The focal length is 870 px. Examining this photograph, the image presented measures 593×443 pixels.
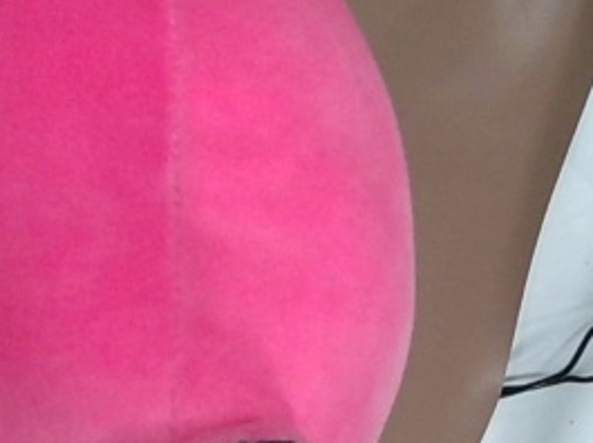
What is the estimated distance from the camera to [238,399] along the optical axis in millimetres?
142

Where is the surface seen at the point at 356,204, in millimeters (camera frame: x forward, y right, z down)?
(171, 12, -3)

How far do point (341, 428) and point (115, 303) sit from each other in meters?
0.048

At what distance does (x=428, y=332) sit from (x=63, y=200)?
24.47 inches

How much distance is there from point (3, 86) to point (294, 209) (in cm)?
5.7

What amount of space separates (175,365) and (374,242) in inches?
2.00

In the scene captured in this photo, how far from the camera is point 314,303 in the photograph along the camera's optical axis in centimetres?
15.6

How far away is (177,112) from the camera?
0.156 meters

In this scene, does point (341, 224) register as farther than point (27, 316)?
Yes

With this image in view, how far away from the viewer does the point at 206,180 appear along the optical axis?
152 millimetres

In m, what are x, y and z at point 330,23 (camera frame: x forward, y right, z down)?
(0.185, 0.007, -0.041)

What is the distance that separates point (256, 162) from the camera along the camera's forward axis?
6.23 inches

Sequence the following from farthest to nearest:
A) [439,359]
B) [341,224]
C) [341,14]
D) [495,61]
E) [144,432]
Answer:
[439,359]
[495,61]
[341,14]
[341,224]
[144,432]

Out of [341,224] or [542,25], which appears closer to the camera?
[341,224]

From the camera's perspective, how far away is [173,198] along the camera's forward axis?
0.490ft

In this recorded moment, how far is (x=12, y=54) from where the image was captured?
16.1 cm

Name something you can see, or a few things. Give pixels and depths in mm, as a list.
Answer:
- pink toy [101,204]: 148 mm

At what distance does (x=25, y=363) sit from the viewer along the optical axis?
145mm
